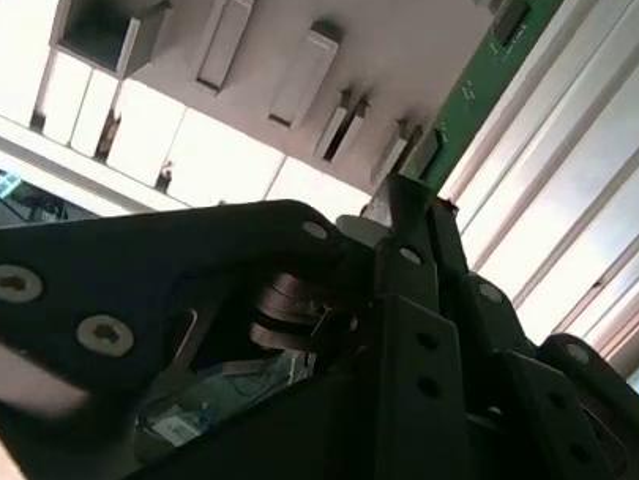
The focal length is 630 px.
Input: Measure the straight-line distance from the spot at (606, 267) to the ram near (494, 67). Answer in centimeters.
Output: 28.0
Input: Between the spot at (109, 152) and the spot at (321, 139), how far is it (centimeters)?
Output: 13.8
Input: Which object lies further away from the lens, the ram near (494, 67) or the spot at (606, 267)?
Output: spot at (606, 267)
